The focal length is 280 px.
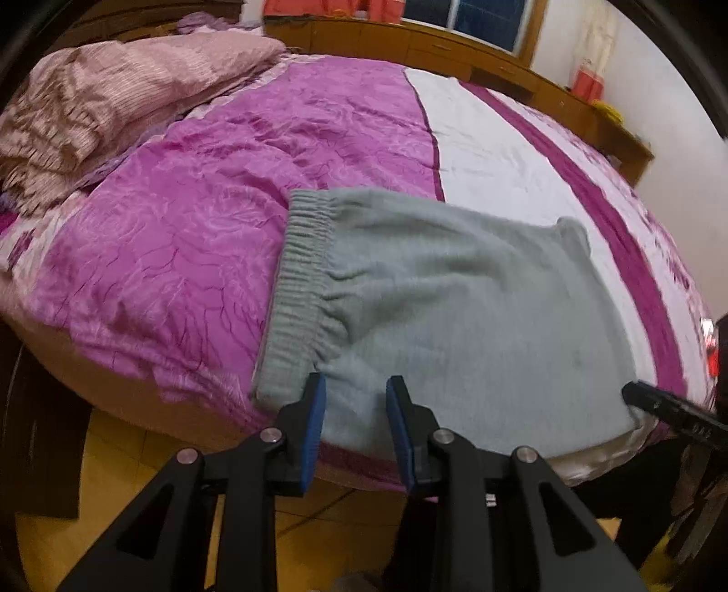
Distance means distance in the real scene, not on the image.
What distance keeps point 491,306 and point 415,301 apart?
0.176 feet

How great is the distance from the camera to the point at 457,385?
13.4 centimetres

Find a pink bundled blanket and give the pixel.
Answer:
(105, 100)

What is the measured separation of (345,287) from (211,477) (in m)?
0.109

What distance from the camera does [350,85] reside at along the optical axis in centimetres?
51.6

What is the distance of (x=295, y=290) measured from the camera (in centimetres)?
13.9

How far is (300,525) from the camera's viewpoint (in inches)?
17.01

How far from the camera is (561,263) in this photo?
194 mm

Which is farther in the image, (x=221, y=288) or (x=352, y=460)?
(x=221, y=288)

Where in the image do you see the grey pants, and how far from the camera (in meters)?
(455, 296), 0.158 meters

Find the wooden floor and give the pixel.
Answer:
[113, 477]

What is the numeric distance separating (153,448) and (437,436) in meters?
0.663

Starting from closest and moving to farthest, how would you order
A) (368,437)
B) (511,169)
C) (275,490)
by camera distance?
(275,490), (368,437), (511,169)

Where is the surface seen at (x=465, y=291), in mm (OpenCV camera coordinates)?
(70, -12, 161)

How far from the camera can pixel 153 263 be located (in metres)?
0.146

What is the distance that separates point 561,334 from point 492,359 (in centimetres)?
7.5

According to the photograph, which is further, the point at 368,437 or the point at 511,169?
the point at 511,169

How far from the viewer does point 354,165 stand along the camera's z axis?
257 millimetres

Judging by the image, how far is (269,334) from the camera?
0.129 m

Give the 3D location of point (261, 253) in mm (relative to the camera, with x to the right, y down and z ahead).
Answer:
(-61, -39, 180)
